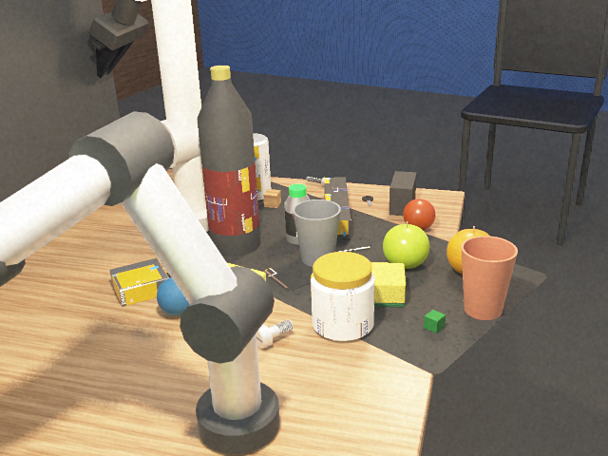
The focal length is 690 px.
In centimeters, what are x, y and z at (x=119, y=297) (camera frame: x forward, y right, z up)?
(104.9, -28.3, -10.7)

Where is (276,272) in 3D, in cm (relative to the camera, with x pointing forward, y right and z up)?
(111.6, -4.4, -7.2)

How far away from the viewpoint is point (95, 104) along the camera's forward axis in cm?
142.8

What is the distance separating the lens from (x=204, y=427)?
0.76 metres

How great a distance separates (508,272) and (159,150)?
0.51m

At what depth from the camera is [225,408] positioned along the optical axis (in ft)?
2.49

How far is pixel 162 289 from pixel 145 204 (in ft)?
1.09

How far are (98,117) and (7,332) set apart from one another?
23.45 inches

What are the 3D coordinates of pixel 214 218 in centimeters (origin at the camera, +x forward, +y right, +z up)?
(114.6, -15.0, 1.5)

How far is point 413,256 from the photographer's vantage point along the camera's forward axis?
1077 mm

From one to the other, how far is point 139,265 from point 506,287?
22.02 inches

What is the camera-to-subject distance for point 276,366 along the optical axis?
0.90 metres

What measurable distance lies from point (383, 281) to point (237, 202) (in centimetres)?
28.0

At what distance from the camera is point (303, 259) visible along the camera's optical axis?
1.14m

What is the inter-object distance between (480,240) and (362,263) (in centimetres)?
18.3

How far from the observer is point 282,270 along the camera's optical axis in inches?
44.12

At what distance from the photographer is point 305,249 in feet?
3.66

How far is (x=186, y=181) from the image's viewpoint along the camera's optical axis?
1220mm

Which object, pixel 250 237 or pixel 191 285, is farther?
pixel 250 237
